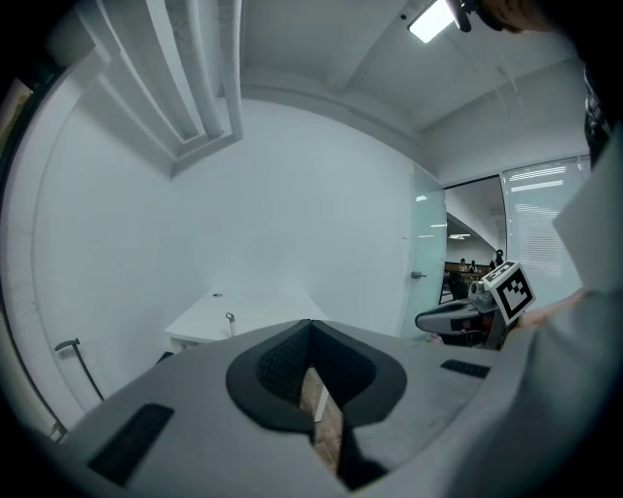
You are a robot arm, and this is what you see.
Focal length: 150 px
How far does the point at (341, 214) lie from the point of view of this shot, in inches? Its depth is about 51.1 in.
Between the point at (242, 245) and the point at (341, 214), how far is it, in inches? Close to 34.4 in.
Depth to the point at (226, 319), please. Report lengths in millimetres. The camera is 653 mm from the point at (226, 319).
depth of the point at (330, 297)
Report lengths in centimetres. It's 128.7 cm away.
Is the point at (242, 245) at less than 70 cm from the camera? nope
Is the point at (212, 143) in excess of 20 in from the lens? yep
